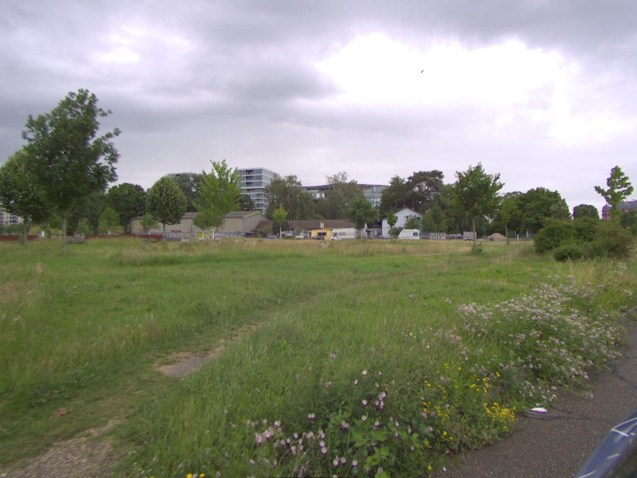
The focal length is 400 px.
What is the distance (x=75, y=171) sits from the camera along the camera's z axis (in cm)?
2094

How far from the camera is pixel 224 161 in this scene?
3164 cm

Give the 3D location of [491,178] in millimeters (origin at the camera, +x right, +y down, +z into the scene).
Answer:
(9925, -3353, 23044)

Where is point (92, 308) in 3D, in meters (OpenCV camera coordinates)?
(-3.95, 1.18, 6.82)

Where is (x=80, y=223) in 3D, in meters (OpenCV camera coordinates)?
(-45.47, -2.88, 74.15)

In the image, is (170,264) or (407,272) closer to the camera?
(407,272)

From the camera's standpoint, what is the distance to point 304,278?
36.2 feet

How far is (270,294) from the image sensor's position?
324 inches

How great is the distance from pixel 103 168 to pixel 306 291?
60.6 feet

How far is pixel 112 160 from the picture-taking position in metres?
23.5

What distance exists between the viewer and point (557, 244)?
21.6 m

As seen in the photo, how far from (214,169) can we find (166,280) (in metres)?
22.1

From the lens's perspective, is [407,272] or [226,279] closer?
[226,279]

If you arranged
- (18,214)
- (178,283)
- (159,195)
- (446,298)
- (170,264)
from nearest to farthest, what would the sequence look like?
(446,298) < (178,283) < (170,264) < (18,214) < (159,195)

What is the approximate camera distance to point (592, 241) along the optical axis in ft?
61.3

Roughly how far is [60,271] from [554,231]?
2359 cm

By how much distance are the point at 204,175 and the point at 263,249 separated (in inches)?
470

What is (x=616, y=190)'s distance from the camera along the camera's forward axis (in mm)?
24985

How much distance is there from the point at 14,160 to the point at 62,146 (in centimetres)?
1392

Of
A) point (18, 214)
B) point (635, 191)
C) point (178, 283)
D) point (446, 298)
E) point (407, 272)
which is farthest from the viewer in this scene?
point (18, 214)

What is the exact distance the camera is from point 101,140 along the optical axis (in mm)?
22046

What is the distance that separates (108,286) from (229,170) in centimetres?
2338

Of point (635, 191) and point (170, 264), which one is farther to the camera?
point (635, 191)
